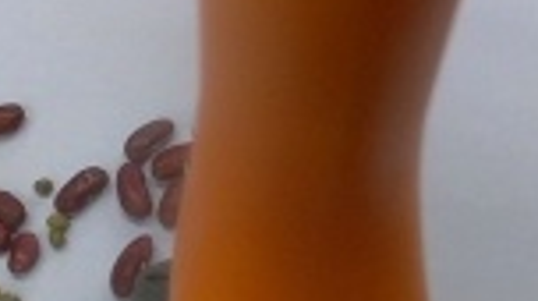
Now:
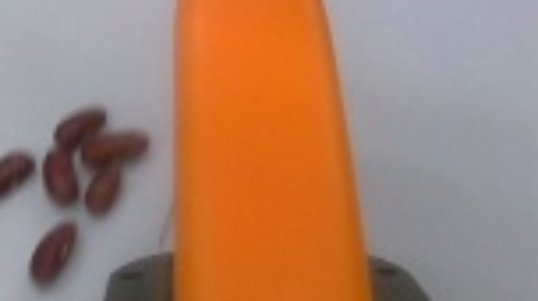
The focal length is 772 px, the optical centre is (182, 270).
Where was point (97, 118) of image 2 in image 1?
[164, 132]
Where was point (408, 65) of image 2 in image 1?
[468, 63]
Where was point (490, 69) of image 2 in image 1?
out of view
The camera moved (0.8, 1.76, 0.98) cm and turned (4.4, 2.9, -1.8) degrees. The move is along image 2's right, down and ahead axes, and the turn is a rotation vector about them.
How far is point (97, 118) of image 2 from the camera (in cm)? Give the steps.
Match in image 1: (164, 132)
Lens distortion: small
Without the rotation = (164, 132) rotated by (-4.4, -2.9, 1.8) degrees = (129, 191)
Parallax in y = 191 - 118 = 73 px
Pixels from centre = 191 - 270 = -79 px
Depth = (focal length * move down - pixels from centre * move ahead) / parallax = (772 * 1.76 - (-79) * 0.98) / 73 = (1358.72 - (-77.42)) / 73 = 1436.14 / 73 = 19.7 cm
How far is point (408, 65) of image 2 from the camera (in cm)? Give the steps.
Match in image 1: (468, 63)
Lens distortion: small
Without the rotation = (468, 63) rotated by (-4.4, -2.9, 1.8) degrees = (425, 136)
Parallax in y = 136 - 65 = 71 px
Pixels from centre = 136 - 270 = -134 px
Depth = (focal length * move down - pixels from centre * move ahead) / parallax = (772 * 1.76 - (-134) * 0.98) / 71 = (1358.72 - (-131.32)) / 71 = 1490.04 / 71 = 21.0 cm
